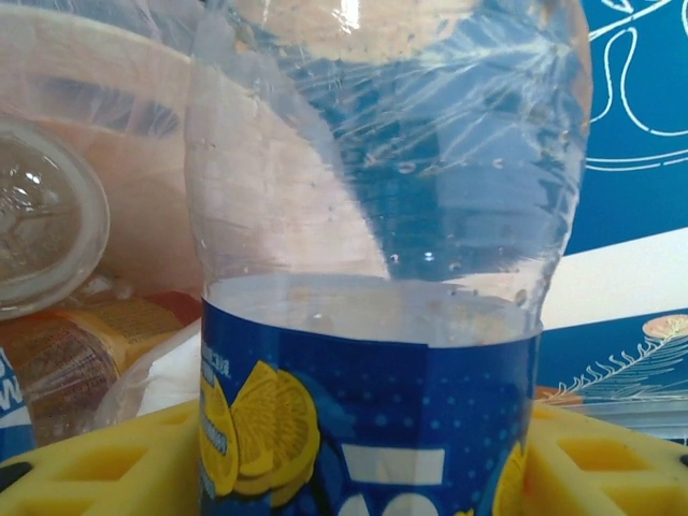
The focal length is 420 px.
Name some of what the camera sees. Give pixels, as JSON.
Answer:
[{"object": "blue lemon label", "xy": [371, 403]}]

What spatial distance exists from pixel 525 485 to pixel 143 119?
178 mm

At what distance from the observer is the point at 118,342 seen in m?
0.168

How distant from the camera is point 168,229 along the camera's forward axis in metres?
0.245

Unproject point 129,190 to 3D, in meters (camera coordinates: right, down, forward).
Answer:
(-0.111, -0.034, 0.217)

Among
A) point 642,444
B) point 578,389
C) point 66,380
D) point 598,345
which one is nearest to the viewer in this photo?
point 642,444

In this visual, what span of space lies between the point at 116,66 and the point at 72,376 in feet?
0.355

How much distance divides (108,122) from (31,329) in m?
0.083

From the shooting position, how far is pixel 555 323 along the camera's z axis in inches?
17.10

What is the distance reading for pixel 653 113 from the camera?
0.777ft

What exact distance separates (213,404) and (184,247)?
21.5cm

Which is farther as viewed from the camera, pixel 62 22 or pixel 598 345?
pixel 598 345

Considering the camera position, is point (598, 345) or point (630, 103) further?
point (598, 345)

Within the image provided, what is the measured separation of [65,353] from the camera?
151mm

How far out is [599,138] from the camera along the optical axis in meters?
0.254

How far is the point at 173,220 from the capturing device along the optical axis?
23.9 centimetres

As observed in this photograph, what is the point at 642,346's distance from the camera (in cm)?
45.1

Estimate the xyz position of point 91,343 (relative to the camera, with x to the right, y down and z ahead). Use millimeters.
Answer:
(-96, 33, 160)
